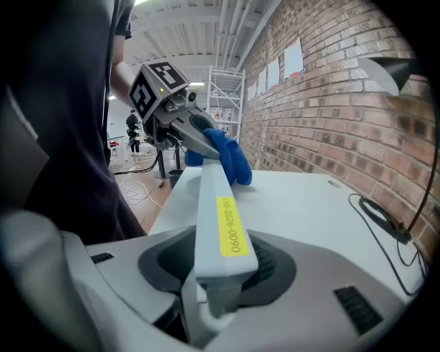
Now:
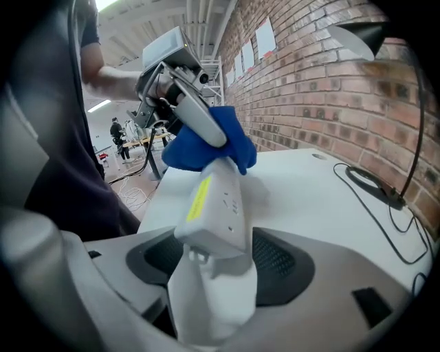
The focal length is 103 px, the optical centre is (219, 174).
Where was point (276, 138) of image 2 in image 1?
[291, 159]
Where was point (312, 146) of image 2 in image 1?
[327, 173]
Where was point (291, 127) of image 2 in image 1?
[307, 150]
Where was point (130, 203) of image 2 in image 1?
[130, 196]
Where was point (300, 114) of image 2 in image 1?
[319, 139]
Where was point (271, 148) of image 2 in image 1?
[284, 168]
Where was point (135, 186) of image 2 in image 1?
[139, 181]
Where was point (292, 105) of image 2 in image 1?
[312, 129]
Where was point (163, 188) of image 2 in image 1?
[178, 193]
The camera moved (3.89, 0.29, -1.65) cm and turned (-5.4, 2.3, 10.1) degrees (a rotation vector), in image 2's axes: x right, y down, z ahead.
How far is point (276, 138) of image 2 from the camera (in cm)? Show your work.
Same point in image 1: (291, 159)
Lens distortion: too large to triangulate
Estimated depth ≈ 62.9 cm
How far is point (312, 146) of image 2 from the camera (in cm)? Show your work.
Same point in image 1: (327, 173)
Lens distortion: too large to triangulate
Estimated depth ≈ 38.2 cm
